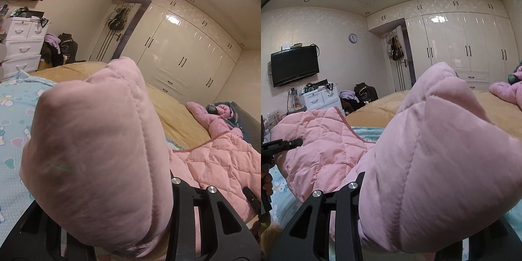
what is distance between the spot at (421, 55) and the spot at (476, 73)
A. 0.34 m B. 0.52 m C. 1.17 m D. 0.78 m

C

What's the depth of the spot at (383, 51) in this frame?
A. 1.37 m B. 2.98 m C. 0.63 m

B

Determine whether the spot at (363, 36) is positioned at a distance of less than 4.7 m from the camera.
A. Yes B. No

A

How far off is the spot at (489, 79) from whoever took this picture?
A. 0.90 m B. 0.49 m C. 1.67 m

C

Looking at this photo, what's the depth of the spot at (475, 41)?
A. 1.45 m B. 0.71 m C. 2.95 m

A

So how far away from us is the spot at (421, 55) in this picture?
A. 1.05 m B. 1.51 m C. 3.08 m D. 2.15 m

D

